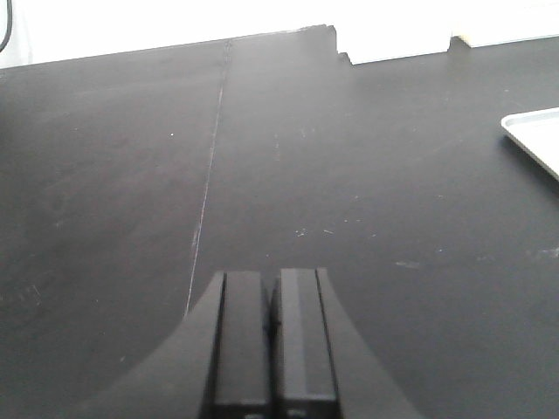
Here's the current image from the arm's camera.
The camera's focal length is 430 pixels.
Checking: how far is the spot at pixel [337, 211] from my camera right now in cm? Number only.
Answer:
34.8
What's the spatial distance between the spot at pixel [50, 134] and the spot at pixel [442, 114] in cm? Number only.
Answer:
46.0
How do the spot at pixel [86, 204] and the spot at pixel [50, 134] compare, which is closer to the camera?
Answer:
spot at pixel [86, 204]
Which one is less deep in the scene, the spot at pixel [432, 231] or the spot at pixel [530, 18]?
Answer:
spot at pixel [432, 231]
Work out how far the spot at pixel [442, 114] is from the camera's viewpoint. Answer in cm. Number only.
Answer:
45.1
